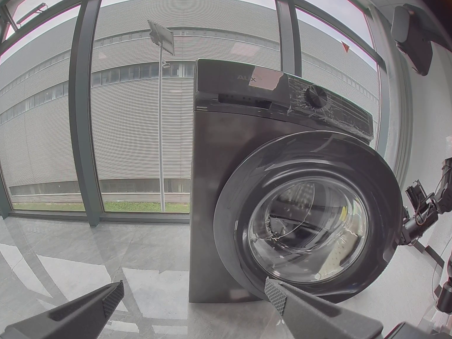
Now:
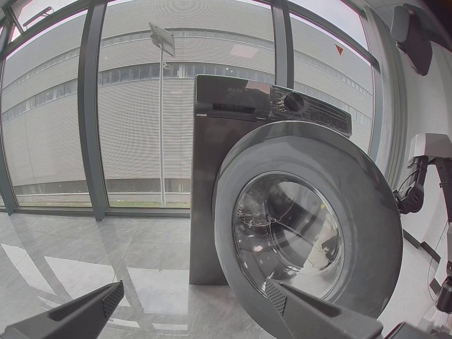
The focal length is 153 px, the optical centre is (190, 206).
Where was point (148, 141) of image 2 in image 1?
[144, 142]
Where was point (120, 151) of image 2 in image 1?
[118, 151]
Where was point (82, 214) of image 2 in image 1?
[76, 219]
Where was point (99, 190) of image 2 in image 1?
[92, 193]
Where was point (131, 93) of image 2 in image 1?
[126, 90]
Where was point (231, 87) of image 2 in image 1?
[242, 74]
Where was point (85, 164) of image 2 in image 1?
[77, 166]
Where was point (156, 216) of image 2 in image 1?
[154, 222]
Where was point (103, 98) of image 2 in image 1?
[100, 98]
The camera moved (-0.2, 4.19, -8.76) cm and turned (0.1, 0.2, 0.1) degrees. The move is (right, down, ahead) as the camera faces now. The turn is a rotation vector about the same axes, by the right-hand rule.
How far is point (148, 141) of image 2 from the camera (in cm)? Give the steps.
In image 1: (144, 142)
Lens distortion: too large to triangulate
Depth by eye ~ 110.6 cm
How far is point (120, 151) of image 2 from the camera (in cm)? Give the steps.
In image 1: (118, 151)
Lens distortion: too large to triangulate
Depth by eye ~ 113.1 cm
